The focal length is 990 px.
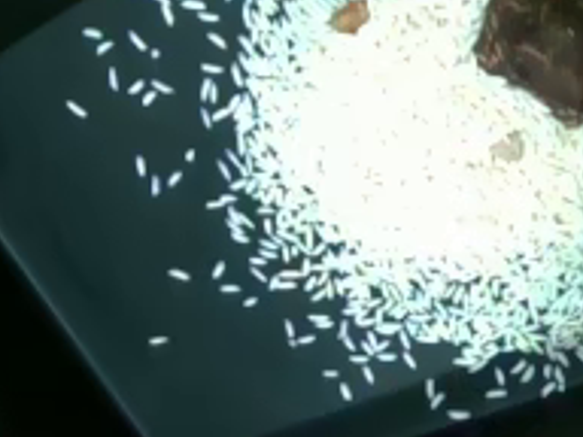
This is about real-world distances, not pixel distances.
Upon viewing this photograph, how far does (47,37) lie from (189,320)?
0.097 m

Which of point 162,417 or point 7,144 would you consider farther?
point 162,417

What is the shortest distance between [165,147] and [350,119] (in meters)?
0.060

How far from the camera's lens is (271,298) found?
30.9cm

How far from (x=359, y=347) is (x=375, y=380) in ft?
0.041

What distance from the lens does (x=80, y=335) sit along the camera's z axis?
1.131ft

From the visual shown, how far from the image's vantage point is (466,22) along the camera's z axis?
0.246 metres

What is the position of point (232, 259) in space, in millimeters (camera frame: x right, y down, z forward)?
(-17, 13, 308)

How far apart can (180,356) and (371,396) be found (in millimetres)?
66

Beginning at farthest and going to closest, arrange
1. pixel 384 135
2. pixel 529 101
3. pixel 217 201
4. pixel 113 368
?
pixel 113 368
pixel 217 201
pixel 384 135
pixel 529 101

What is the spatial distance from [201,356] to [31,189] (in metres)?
0.075

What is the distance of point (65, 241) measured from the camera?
1.083ft

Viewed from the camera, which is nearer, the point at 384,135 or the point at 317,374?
the point at 384,135

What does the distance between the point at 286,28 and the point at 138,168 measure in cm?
6.9

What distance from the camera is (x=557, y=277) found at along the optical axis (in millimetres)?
268

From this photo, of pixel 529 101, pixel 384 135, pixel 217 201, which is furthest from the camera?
pixel 217 201

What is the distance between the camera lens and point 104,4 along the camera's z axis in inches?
11.26

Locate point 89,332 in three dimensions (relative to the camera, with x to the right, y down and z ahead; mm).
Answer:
(-66, 38, 343)

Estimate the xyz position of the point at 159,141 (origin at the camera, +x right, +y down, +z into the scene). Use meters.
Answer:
(-0.038, -0.023, 0.299)

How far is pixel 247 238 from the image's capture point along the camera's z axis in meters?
0.303

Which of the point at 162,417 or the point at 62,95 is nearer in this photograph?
the point at 62,95

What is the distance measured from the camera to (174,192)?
306 mm

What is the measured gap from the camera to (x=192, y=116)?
0.955 ft
